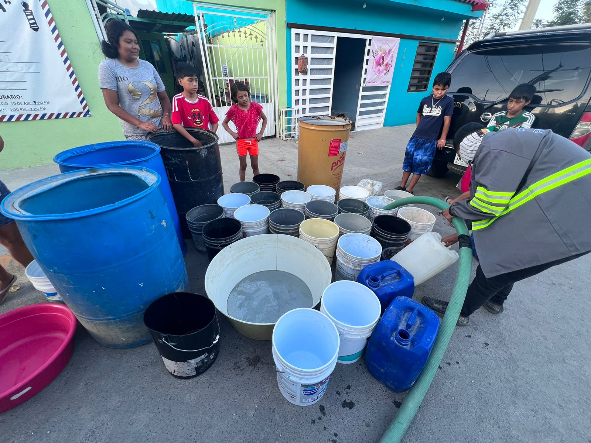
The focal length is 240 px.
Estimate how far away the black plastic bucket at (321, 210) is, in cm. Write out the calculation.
Endpoints: (304, 208), (338, 212)
Real size: about 39.2 cm
Size in the image = sqrt((338 - 304)^2 + (212 - 208)^2) = 34 px
Distance = focal length * real size / size in the image = 240 * 39.2 / 34 = 276.7 cm
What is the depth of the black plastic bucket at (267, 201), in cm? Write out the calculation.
Endpoints: (250, 201), (281, 201)
Real size: about 39.1 cm
Size in the image = 281 - 250 = 31 px
Distance = focal length * real size / size in the image = 240 * 39.1 / 31 = 302.7 cm
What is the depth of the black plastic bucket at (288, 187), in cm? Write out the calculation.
Endpoints: (276, 189), (304, 185)
Real size: about 38.3 cm
Size in the image = sqrt((304 - 276)^2 + (189 - 185)^2) = 28 px
Distance = focal length * real size / size in the image = 240 * 38.3 / 28 = 328.3 cm
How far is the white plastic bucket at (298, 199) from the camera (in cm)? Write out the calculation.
Endpoints: (280, 198), (311, 198)
Real size: about 37.1 cm
Size in the image = 311 - 280 = 31 px
Distance = focal length * real size / size in the image = 240 * 37.1 / 31 = 287.2 cm
